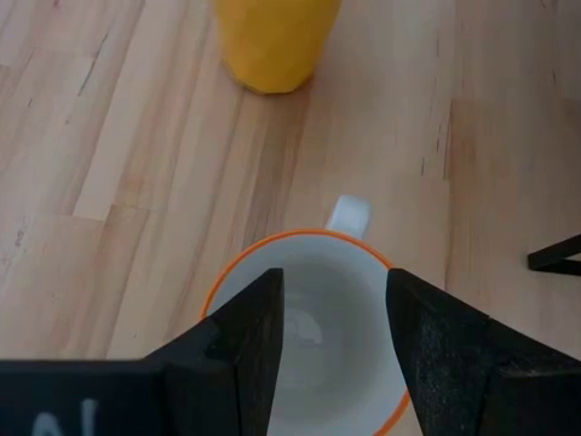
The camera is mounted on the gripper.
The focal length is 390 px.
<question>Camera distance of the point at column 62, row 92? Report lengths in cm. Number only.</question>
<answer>29.6</answer>
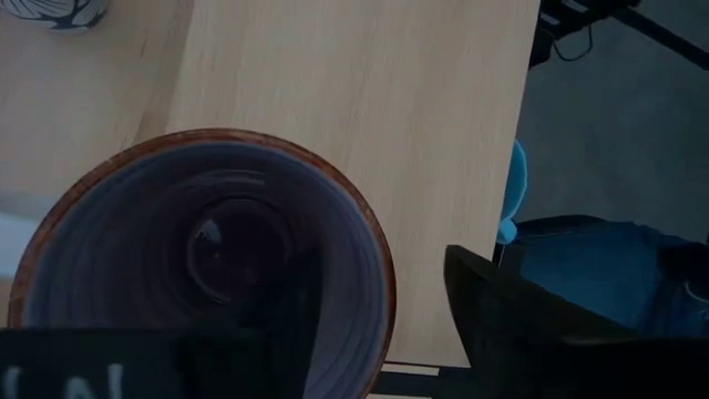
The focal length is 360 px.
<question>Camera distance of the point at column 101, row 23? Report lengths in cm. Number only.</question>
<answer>28.9</answer>
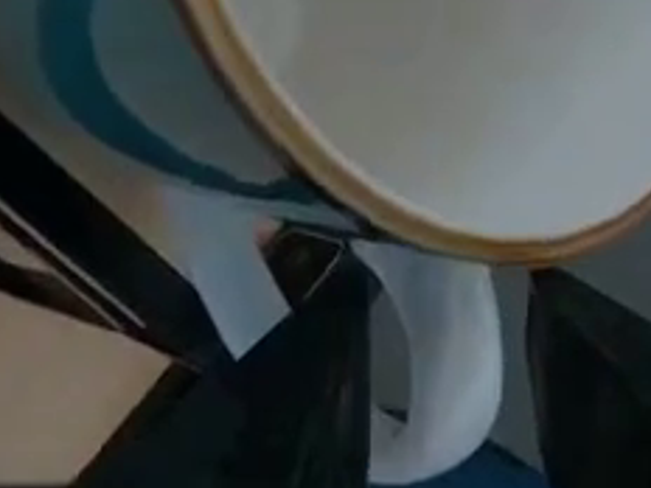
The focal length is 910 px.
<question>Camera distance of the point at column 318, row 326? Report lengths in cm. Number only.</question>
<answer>8.8</answer>
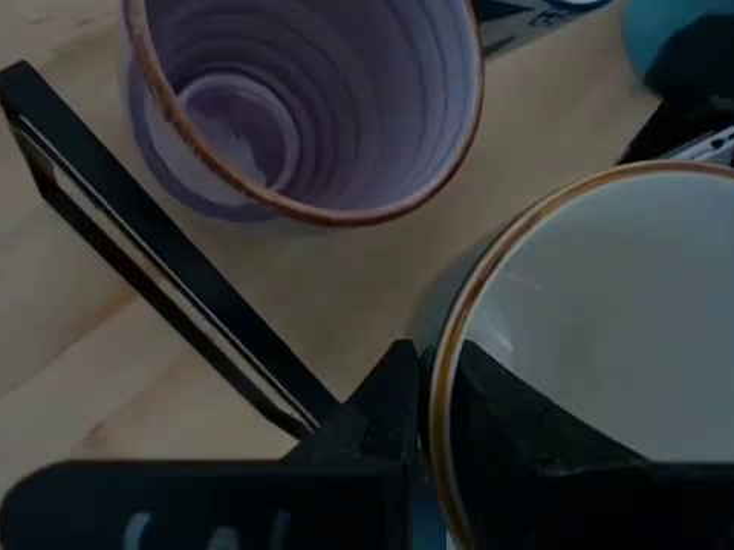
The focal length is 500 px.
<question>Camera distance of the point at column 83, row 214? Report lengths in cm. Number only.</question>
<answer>31.1</answer>
